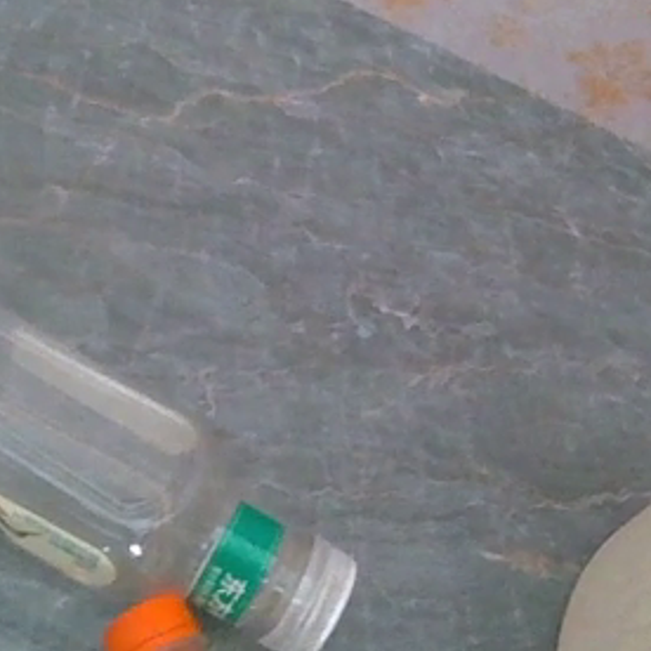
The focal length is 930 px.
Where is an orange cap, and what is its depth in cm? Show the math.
Position in the image: (156, 623)
Opposite edges: (105, 650), (190, 609)
Span in the image = √((190 − 105)² + (650 − 609)²) = 94 px
True span ≈ 3.0 cm
Distance = focal length × true span ÷ span in the image = 930 × 3.0 ÷ 94 = 29.7 cm
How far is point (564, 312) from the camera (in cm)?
48.7
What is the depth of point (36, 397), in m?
0.31
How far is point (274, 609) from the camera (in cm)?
30.8
